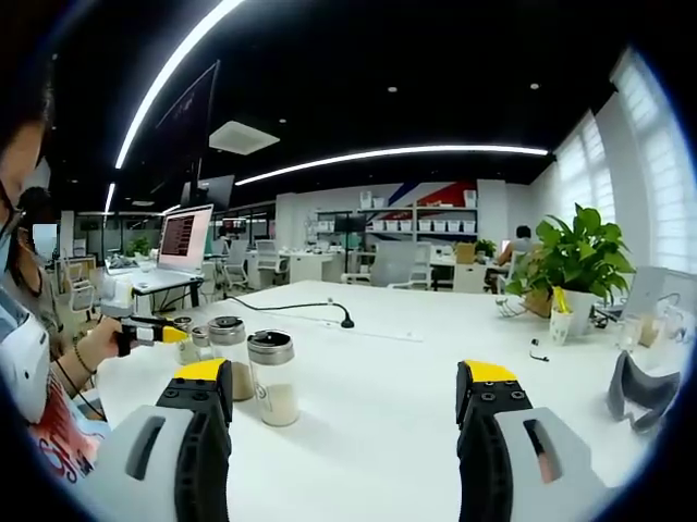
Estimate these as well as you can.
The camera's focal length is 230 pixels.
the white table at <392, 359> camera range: 0.43 meters
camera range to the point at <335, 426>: 0.24 meters
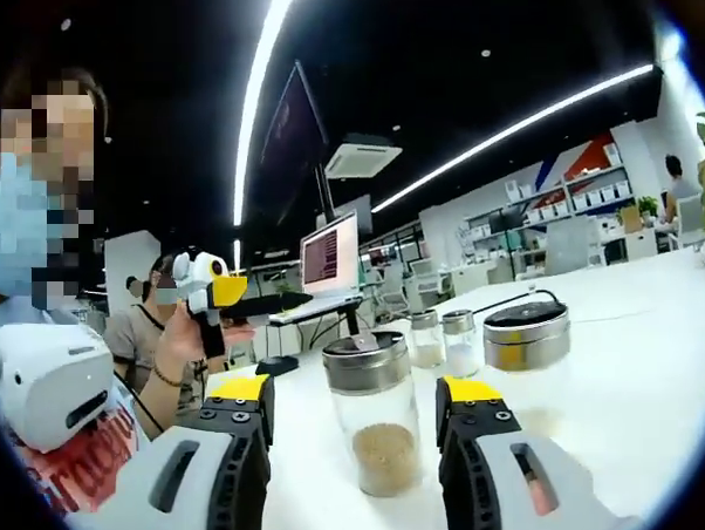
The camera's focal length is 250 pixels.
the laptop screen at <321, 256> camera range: 0.86 meters
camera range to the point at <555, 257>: 1.38 meters
